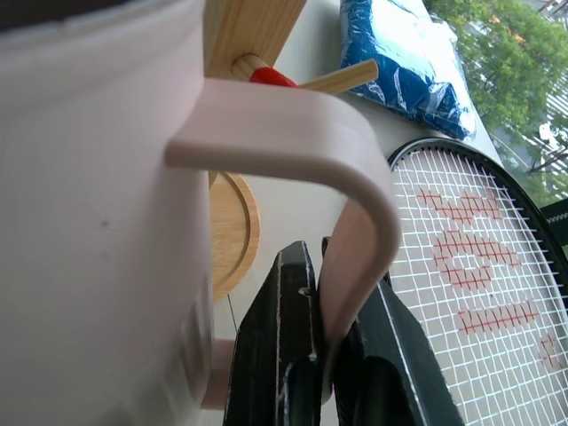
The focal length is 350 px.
Camera-wise, the surface at (551, 317) or the surface at (336, 18), which is closer? Answer in a sentence.
For the surface at (551, 317) versus the surface at (336, 18), closer to the camera is the surface at (551, 317).
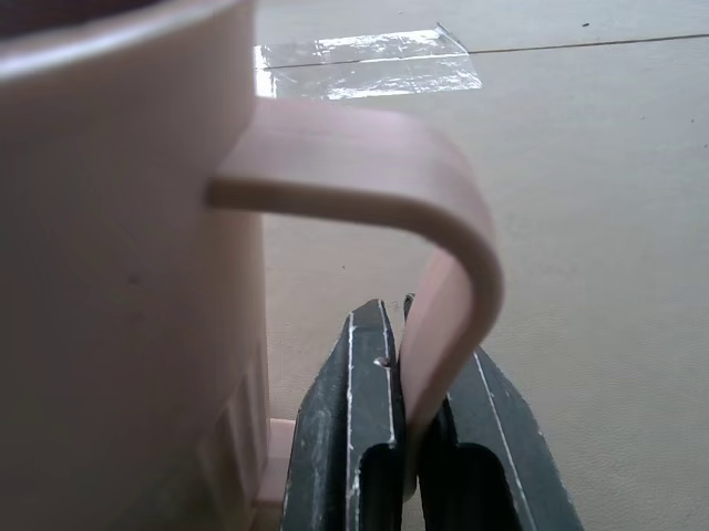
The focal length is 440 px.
Camera-wise, the surface at (677, 511) or the surface at (306, 81), which is closer? Answer in a sentence.
For the surface at (677, 511) versus the surface at (306, 81), closer to the camera is the surface at (677, 511).
